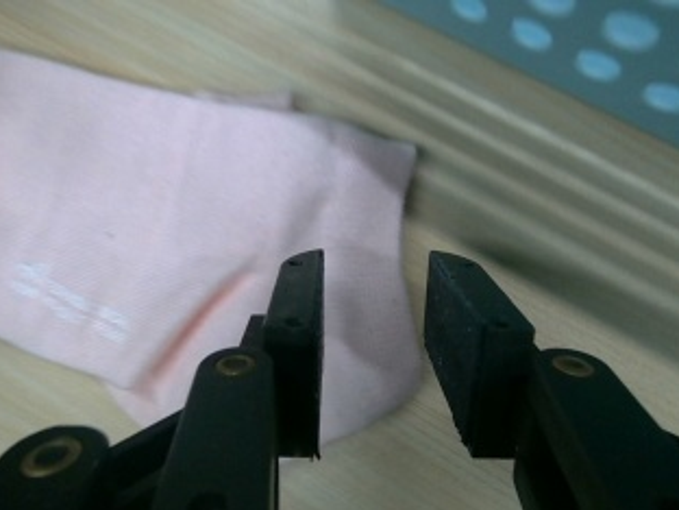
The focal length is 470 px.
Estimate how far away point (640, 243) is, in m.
0.116
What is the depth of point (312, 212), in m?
0.131
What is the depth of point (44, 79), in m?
0.145
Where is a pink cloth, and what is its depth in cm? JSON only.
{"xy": [99, 203], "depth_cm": 14.2}
